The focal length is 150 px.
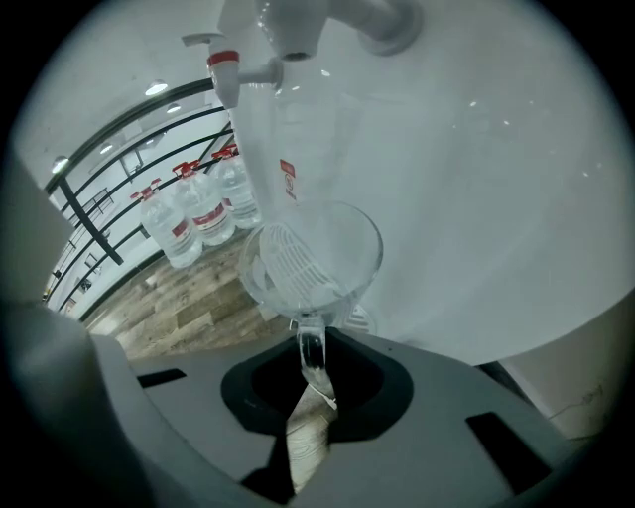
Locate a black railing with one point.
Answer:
[91,222]

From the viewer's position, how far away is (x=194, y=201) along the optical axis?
0.664 meters

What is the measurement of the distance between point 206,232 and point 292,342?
0.999 meters

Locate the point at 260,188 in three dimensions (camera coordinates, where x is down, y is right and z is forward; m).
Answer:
(-0.096, -0.083, 0.196)

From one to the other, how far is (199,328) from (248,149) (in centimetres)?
76.9

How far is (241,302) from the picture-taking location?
649mm

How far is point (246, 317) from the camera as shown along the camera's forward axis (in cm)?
60.5

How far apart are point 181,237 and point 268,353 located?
98.7 centimetres

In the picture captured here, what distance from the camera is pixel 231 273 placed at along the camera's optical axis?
2.445 ft

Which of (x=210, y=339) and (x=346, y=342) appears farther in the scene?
(x=210, y=339)

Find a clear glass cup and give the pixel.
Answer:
(320, 247)

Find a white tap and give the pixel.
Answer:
(294, 39)

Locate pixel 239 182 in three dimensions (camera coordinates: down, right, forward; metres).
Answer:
(-0.439, -0.474, 0.786)

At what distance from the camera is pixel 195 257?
2.598ft

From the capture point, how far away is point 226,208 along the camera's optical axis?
851mm

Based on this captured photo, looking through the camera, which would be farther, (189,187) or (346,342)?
(189,187)

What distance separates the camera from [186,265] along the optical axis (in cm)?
75.3

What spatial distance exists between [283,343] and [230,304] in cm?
70.8

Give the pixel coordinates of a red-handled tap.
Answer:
(225, 70)

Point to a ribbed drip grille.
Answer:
[288,265]

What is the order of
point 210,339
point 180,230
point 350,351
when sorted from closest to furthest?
point 350,351 < point 210,339 < point 180,230

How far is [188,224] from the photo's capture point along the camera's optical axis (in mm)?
699
